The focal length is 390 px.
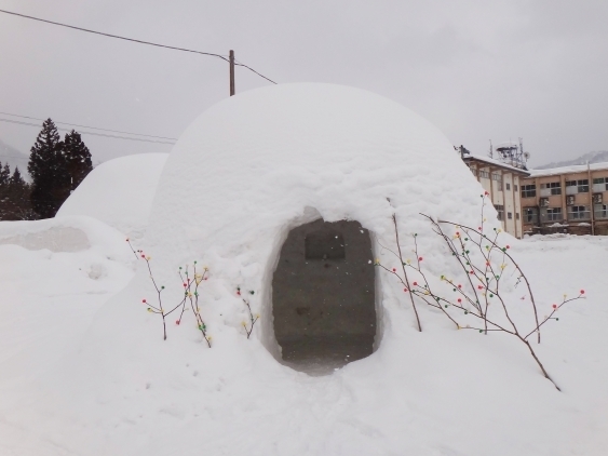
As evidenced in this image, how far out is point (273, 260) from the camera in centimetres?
469

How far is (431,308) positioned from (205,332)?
2.32 metres

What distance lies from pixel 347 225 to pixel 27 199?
70.2 ft

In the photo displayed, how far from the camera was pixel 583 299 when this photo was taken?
5612 mm

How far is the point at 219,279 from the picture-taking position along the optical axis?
429 cm

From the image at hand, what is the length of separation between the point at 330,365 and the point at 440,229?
2.30 m

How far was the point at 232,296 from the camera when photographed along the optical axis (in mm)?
4220

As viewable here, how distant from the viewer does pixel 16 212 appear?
21579 mm

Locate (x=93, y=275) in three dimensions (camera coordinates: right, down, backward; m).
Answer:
(-5.60, 1.25, -10.73)

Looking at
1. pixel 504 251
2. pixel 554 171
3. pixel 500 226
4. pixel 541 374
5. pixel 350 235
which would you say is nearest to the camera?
pixel 541 374

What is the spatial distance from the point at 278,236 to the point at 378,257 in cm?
115

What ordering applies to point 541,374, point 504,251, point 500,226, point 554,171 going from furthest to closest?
point 554,171
point 500,226
point 504,251
point 541,374

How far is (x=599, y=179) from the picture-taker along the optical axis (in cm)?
1783

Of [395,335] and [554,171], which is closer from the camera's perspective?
[395,335]

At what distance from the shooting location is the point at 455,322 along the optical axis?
149 inches

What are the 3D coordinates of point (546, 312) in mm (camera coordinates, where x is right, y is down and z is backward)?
(3102, 1082, -4910)

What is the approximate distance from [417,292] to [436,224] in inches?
34.0

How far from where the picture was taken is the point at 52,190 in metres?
21.9

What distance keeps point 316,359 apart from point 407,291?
2.16m

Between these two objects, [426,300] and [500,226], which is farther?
[500,226]

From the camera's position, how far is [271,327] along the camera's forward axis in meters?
5.20

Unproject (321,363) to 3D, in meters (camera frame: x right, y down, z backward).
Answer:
(0.24, 1.84, -5.36)

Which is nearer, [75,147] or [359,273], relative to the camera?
[359,273]
